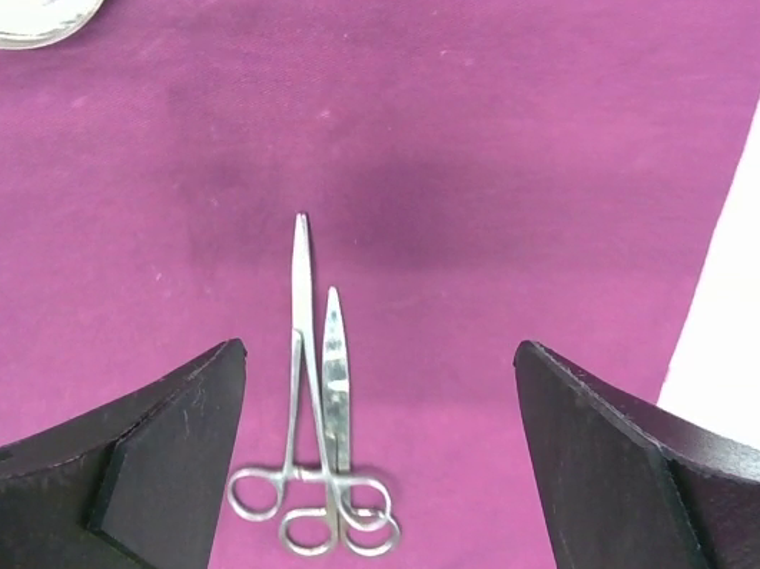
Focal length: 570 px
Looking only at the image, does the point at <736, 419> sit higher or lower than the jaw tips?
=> Lower
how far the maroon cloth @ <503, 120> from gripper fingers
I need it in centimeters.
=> 8.5 cm
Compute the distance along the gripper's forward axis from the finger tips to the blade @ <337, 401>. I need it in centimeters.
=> 2.5 cm
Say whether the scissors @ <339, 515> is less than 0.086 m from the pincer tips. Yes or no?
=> No
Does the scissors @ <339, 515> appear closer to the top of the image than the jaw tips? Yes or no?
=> No
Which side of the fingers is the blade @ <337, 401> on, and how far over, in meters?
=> Left by 0.017 m
